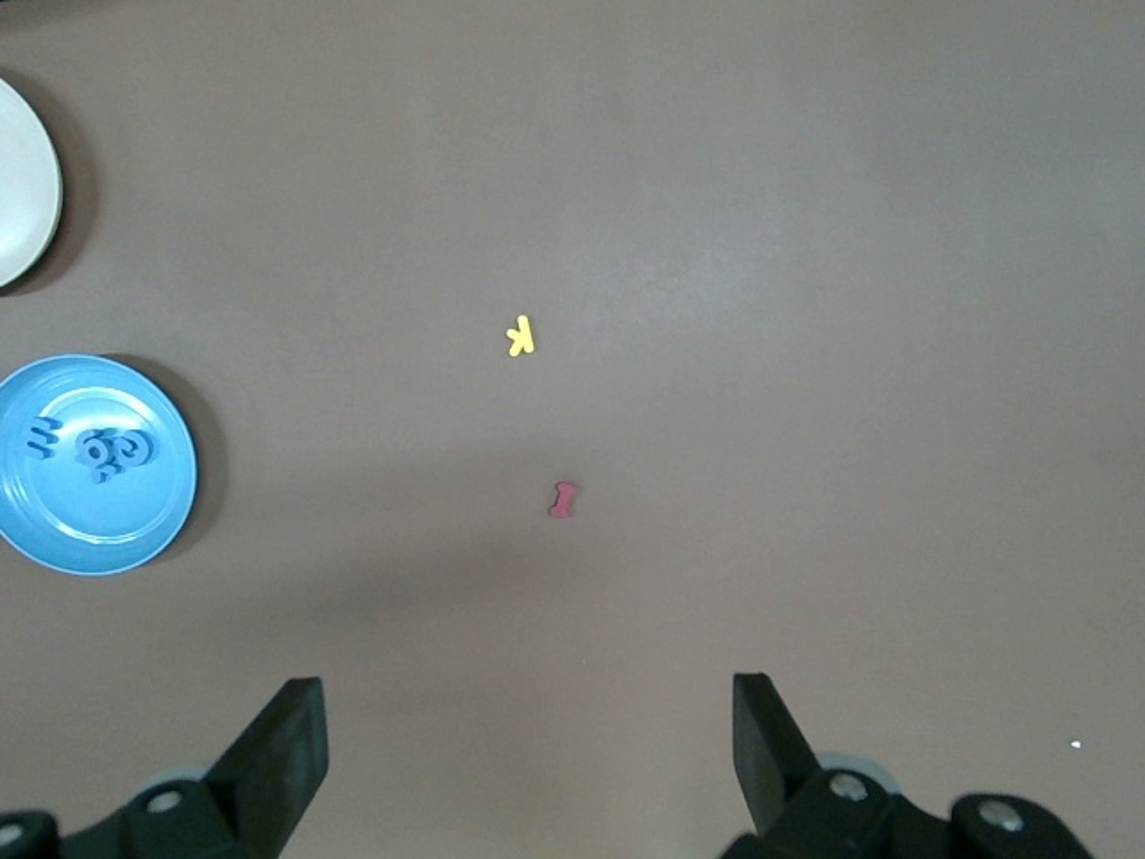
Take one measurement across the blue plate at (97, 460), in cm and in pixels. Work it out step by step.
Actual size ≈ 19.6 cm
Edge pixels: (98, 357), (98, 575)
Apparent size = 575 - 357 = 218 px
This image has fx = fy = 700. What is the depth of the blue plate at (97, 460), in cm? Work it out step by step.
Depth = focal length * actual size / apparent size = 700 * 19.6 / 218 = 62.9 cm
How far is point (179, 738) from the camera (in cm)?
66.2
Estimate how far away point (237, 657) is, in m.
0.65
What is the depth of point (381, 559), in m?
0.64
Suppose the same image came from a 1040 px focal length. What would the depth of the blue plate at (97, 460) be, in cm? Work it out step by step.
Depth = focal length * actual size / apparent size = 1040 * 19.6 / 218 = 93.5 cm
